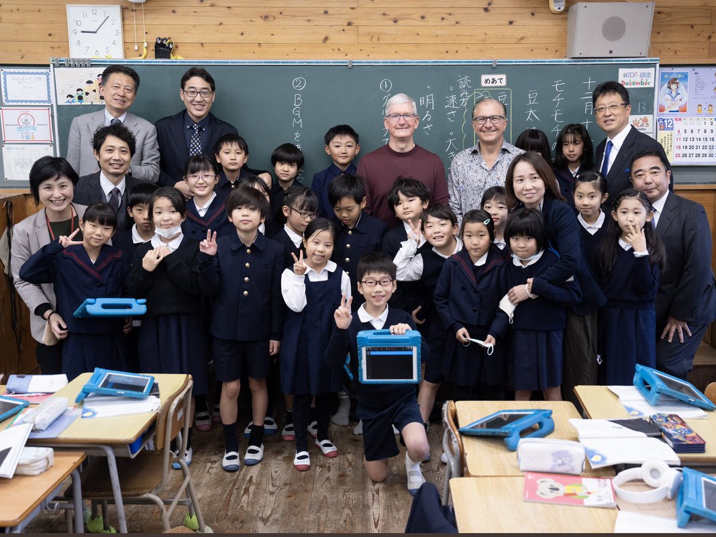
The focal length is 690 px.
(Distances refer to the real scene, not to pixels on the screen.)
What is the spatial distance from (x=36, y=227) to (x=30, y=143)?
1.62 meters

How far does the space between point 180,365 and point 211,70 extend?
6.71 feet

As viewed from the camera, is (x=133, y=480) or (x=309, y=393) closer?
(x=133, y=480)

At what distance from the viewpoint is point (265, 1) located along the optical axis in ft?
15.7

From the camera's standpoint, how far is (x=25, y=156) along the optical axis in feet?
15.9

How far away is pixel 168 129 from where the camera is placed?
4.17m

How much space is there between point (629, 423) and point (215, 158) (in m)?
2.79

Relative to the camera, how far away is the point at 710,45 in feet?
15.9

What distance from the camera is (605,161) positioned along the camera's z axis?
12.5ft

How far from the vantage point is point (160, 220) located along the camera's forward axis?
321 cm

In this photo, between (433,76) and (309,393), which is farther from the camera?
(433,76)

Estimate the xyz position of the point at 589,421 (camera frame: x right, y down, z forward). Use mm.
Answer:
(742, 489, 2213)

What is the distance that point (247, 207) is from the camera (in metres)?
3.22

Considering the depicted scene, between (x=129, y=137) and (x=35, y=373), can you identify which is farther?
(x=35, y=373)

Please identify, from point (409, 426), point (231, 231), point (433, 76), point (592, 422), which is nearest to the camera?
point (592, 422)

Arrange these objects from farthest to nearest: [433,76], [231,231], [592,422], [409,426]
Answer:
[433,76] > [231,231] > [409,426] > [592,422]

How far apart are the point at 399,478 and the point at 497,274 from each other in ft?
3.48

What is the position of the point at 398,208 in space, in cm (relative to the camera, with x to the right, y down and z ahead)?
(21, -31, 355)

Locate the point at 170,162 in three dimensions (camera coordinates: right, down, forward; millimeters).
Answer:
(-1125, -637, 4186)

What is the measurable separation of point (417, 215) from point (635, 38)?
216 centimetres

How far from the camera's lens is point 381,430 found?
3042mm

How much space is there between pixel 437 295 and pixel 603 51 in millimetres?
2330

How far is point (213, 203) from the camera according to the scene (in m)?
3.61
